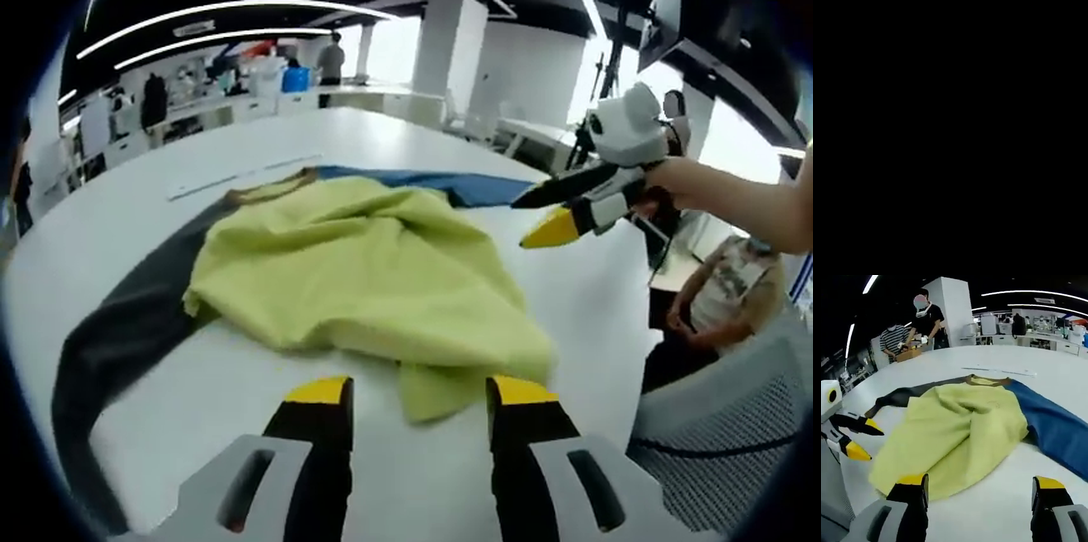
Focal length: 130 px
From where the picture was taken, pixel x=921, y=422 is about 25 centimeters away.
From the lens, the white table seen at x=1069, y=375 is about 30 centimeters away.
From the viewpoint, pixel x=956, y=379 is farther than the long-sleeved shirt seen at x=962, y=423 by approximately 20 centimeters.
Pixel x=1064, y=384 appears at a camera distance of 26 centimeters.
